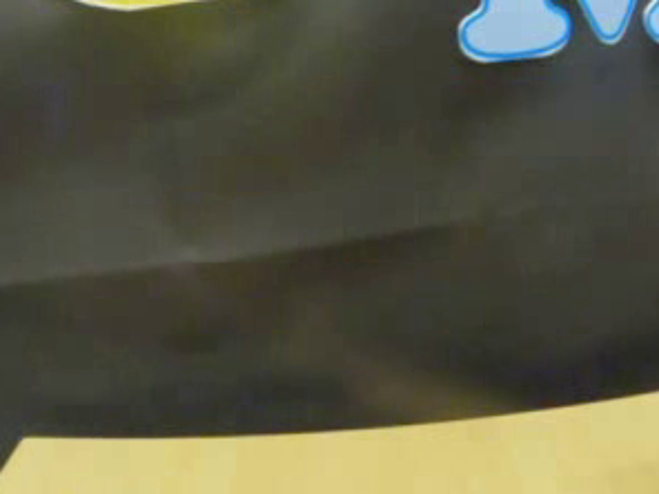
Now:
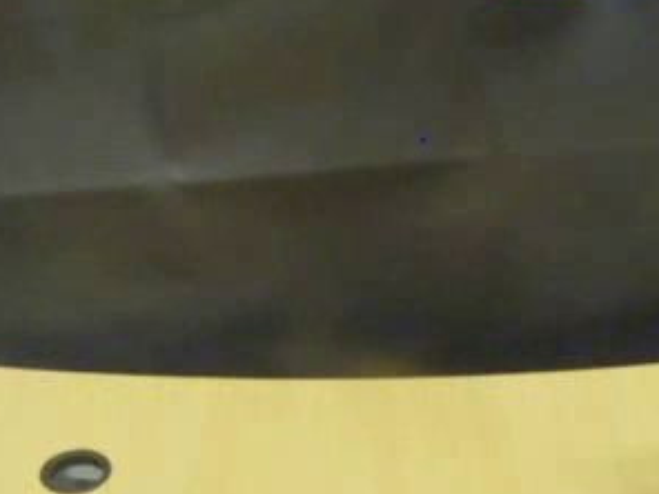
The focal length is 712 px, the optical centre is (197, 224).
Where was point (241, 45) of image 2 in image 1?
[245, 130]
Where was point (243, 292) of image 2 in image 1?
[261, 357]
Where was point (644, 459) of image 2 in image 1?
[638, 475]
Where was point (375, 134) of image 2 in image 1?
[372, 205]
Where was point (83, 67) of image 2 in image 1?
[101, 156]
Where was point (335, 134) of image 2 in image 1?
[336, 207]
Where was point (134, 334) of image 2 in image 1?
[161, 401]
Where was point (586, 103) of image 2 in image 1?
[565, 161]
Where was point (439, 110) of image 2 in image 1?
[430, 178]
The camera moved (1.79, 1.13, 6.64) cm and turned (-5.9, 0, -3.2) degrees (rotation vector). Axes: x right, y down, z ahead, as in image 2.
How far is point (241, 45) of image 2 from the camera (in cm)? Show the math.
Same point in image 1: (245, 130)
Lens distortion: too large to triangulate
Estimated depth ≈ 72.1 cm
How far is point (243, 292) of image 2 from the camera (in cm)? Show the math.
Same point in image 1: (261, 357)
Lens distortion: too large to triangulate
Estimated depth ≈ 81.9 cm
